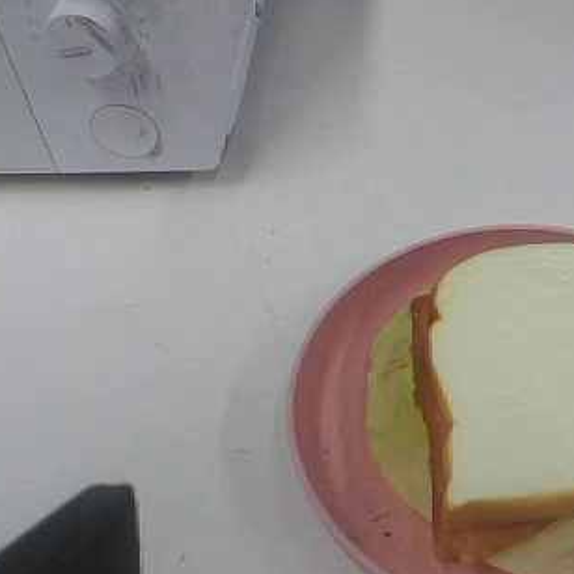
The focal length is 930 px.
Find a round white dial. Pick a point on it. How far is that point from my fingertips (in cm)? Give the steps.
Where the fingertips would meet: pixel (424, 548), depth ≈ 12.0 cm
Round white dial: pixel (90, 43), depth ≈ 44.9 cm
Ahead = object depth - fingertip depth = 44.9 - 12.0 = 32.9 cm
Right of the fingertips ≈ -15.9 cm
Down from the fingertips ≈ -15.7 cm
Total distance = √(ahead² + right² + down²) = √(32.9² + (-15.9)² + (-15.7)²) = 39.8 cm
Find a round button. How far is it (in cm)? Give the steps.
Position in the image: (122, 129)
Opposite edges: (92, 131), (157, 131)
Size in the image = 157 - 92 = 65 px
Actual size ≈ 3.6 cm
Distance from the camera = focal length × actual size / size in the image = 930 × 3.6 / 65 = 51.5 cm
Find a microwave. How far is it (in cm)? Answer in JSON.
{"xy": [15, 34], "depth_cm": 46.5}
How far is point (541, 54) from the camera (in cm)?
62.5
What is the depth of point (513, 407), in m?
0.372
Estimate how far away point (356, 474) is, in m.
0.403
